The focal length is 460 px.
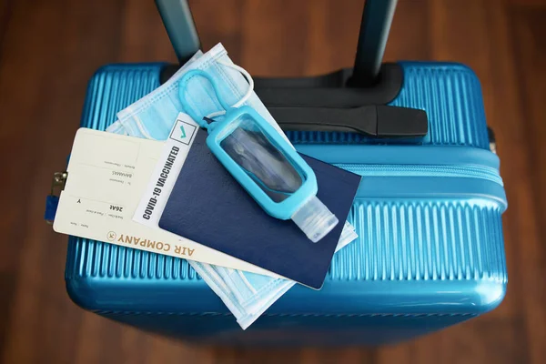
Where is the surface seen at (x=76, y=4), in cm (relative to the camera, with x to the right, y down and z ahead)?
(-46, -42, 109)

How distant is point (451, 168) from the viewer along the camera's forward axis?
0.53m

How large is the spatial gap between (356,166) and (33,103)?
0.82 m

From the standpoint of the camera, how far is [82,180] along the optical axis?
52cm

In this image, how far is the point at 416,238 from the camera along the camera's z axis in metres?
0.51

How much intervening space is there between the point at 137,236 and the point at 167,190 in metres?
0.06

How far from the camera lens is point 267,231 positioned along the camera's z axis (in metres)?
0.49

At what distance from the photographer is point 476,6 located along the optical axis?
105 centimetres

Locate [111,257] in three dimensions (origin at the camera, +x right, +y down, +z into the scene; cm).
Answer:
(-18, 8, 52)

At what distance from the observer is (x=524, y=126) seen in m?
0.98

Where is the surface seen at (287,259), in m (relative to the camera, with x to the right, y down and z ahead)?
(0.01, 0.08, 0.49)

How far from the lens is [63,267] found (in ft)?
3.08

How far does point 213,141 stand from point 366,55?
8.6 inches

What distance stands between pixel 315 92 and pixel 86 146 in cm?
28

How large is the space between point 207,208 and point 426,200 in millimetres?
243

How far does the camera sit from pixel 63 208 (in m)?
0.52

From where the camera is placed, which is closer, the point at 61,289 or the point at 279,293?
the point at 279,293

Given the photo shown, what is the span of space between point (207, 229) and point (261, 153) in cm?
10

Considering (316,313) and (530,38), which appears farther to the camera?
(530,38)

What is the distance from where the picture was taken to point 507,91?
1003 millimetres

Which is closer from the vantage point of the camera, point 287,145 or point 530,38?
point 287,145
